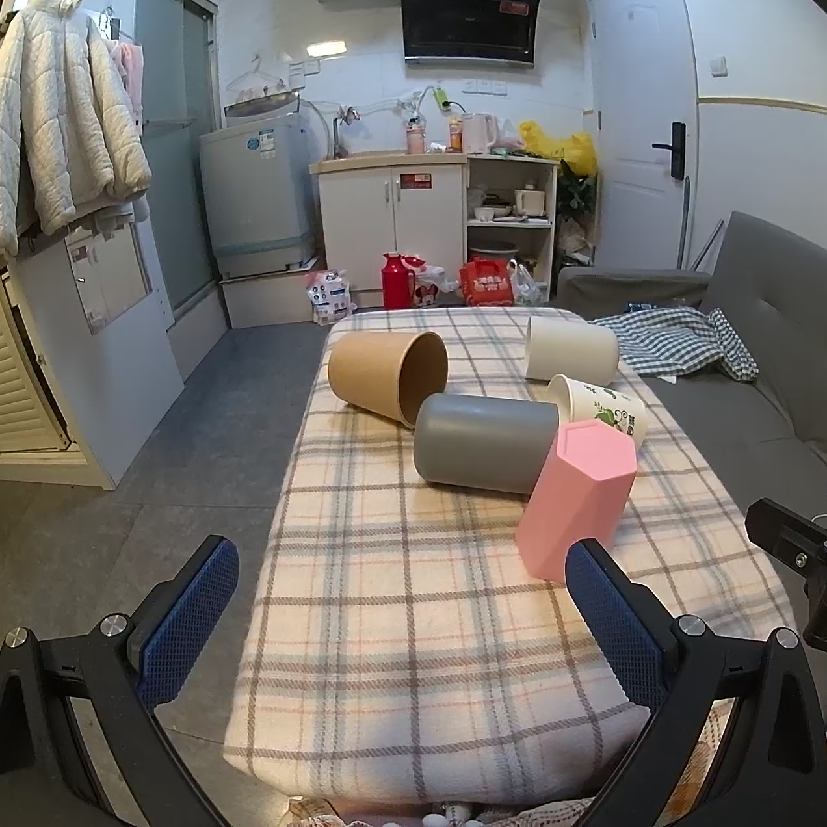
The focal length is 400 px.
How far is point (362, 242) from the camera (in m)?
1.834
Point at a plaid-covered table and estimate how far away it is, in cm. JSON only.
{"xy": [415, 599], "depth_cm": 23.8}
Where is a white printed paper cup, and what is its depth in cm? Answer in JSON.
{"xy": [600, 408], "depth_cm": 29.4}
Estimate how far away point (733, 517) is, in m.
0.252
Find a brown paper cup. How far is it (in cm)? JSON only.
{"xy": [383, 375], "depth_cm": 33.5}
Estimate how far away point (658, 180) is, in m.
1.217
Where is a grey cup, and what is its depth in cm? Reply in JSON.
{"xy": [480, 450], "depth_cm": 26.8}
